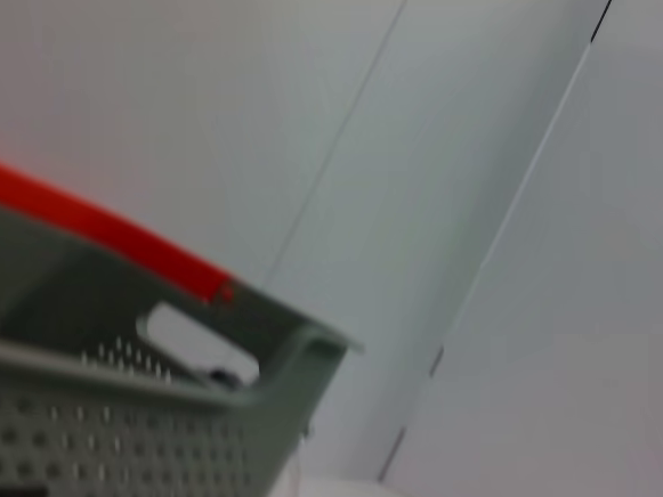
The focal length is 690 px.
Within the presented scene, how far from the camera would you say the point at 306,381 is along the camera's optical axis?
312mm

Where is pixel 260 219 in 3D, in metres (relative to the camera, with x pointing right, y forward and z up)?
(-0.064, 0.630, 0.027)

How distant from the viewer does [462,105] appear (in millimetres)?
807

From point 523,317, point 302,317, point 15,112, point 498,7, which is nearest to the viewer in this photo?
point 302,317

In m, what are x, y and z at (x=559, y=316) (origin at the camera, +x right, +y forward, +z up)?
(0.294, 0.903, -0.088)

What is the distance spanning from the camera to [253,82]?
57.3 cm

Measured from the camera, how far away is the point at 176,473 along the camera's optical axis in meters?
0.267

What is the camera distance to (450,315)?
95.1cm

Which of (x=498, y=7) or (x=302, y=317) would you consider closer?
(x=302, y=317)

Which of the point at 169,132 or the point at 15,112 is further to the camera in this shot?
the point at 169,132

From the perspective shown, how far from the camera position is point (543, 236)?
945 mm

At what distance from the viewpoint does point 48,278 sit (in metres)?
0.468

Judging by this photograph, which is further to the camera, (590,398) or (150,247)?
(590,398)

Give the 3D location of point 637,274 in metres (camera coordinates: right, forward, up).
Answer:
(0.379, 0.872, -0.032)

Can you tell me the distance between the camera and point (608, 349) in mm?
862

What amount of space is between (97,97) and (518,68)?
1.866 feet

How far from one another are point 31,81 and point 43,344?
0.173 meters

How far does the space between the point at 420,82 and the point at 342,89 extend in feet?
0.396

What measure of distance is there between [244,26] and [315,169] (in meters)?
0.159

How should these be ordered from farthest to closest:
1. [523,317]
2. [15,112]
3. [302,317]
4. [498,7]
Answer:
[523,317], [498,7], [15,112], [302,317]

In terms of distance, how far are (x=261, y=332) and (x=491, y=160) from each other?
575mm

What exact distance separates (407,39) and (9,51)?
0.394m

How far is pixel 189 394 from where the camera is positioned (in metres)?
0.245
